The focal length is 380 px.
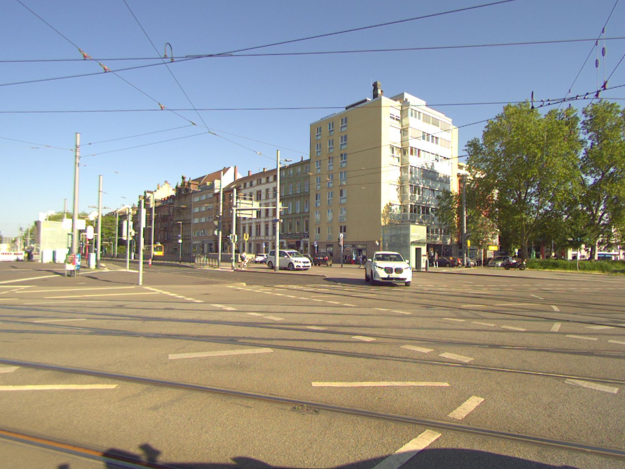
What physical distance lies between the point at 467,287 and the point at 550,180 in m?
37.5

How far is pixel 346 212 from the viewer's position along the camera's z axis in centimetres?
5858

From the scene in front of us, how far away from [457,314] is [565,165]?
43.3 metres

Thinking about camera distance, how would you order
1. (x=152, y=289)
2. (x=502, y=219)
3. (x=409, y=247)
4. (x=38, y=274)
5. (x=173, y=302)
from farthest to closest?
(x=502, y=219) → (x=409, y=247) → (x=38, y=274) → (x=152, y=289) → (x=173, y=302)

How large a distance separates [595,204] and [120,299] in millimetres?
56415

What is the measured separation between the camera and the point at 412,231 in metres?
37.0

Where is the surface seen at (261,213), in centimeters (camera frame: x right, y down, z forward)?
(-1023, -407, 7657)

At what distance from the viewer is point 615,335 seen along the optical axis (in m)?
7.27

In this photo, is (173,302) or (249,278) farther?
(249,278)

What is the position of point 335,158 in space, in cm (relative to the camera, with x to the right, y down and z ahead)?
(368, -1154, 6064)

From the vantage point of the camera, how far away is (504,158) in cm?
4770

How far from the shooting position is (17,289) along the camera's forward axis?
12768mm

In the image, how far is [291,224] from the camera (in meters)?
69.2

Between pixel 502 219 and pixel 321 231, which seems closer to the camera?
pixel 502 219

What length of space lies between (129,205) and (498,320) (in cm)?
2801

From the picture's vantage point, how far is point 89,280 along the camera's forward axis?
58.6 ft

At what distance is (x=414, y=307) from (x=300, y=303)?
315 centimetres

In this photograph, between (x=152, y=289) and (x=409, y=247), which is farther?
(x=409, y=247)

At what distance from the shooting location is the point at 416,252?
3789cm

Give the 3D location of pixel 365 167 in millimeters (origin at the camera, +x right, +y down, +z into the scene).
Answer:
(7598, -9396, 56033)

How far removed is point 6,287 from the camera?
13294 millimetres

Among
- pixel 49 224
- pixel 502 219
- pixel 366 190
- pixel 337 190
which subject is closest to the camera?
pixel 49 224

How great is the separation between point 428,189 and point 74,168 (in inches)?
1944
